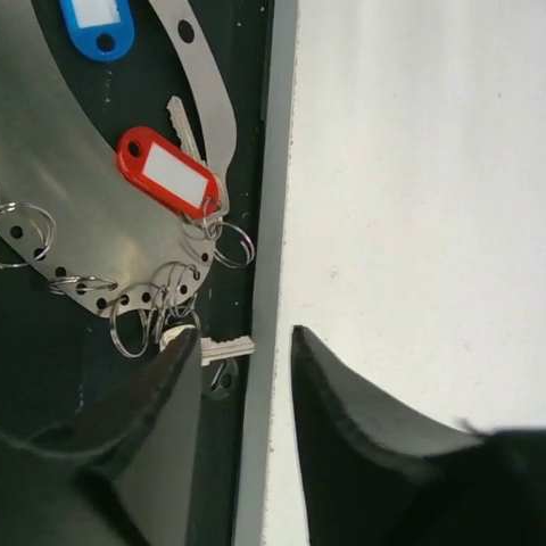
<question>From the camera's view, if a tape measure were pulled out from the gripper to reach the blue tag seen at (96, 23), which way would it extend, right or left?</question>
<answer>Left.</answer>
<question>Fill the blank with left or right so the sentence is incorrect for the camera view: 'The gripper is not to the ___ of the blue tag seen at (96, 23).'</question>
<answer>Right.</answer>
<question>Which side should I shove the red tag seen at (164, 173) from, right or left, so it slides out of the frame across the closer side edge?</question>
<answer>Right.</answer>
